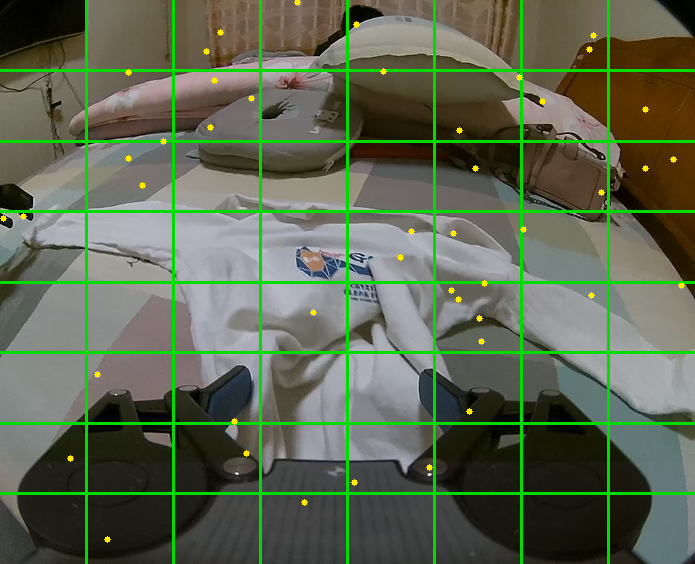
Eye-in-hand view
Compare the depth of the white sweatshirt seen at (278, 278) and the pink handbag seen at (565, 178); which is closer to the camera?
the white sweatshirt

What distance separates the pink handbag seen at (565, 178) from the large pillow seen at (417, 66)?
~14.3in

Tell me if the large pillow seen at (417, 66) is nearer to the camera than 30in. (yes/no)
yes

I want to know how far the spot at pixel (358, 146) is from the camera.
~24.3in

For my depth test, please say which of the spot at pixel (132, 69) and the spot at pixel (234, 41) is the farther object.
the spot at pixel (234, 41)

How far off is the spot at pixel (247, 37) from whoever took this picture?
~71.0in

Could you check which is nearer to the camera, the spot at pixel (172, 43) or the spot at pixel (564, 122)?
the spot at pixel (564, 122)

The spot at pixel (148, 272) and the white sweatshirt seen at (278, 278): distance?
~8.3in

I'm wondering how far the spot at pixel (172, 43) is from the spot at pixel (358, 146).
~95.5in

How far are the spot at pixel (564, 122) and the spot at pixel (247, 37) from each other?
~92.0in

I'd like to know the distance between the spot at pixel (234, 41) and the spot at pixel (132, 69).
~32.4in

